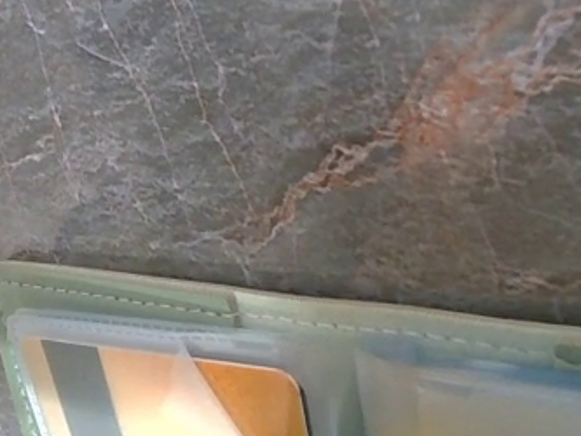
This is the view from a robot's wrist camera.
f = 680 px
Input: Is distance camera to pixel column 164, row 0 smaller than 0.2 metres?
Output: Yes
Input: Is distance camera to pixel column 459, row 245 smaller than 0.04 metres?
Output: No
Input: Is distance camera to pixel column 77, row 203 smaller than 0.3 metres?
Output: Yes
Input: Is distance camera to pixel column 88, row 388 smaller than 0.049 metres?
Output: No
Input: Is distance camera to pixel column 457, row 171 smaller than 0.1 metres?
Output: Yes
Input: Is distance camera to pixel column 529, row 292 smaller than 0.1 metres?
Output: Yes
